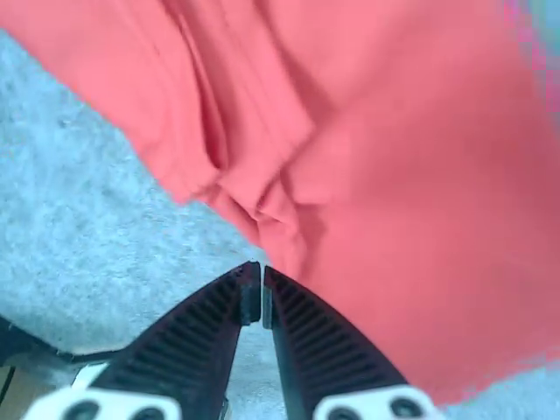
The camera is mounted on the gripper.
[request] Which is at less depth: the spot at pixel (486, 104) or the spot at pixel (153, 250)?
[reply] The spot at pixel (486, 104)
[request] How far off is the spot at pixel (36, 88) from whoever took this picture in cm?
[reply] ~16.5 cm
[request] Roughly how far is the spot at pixel (486, 104) from the spot at pixel (153, 250) in the actual scene in cm?
[reply] ~17.1 cm
[request] Find the depth of the spot at pixel (289, 126). In cm, please.
[reply] ~16.3 cm
[request] How far back from the lens is the spot at pixel (432, 158) in cm?
[reply] ~16.9 cm
[request] Please determine how far apart the spot at pixel (460, 261) and the spot at pixel (432, 158) are. In cm, please.
[reply] ~6.2 cm
[request] Where along the depth axis is the spot at pixel (460, 261), counting from the camera in cm?
[reply] ~19.9 cm
[request] Report the depth value at the spot at pixel (76, 160). In cm, please.
[reply] ~18.3 cm
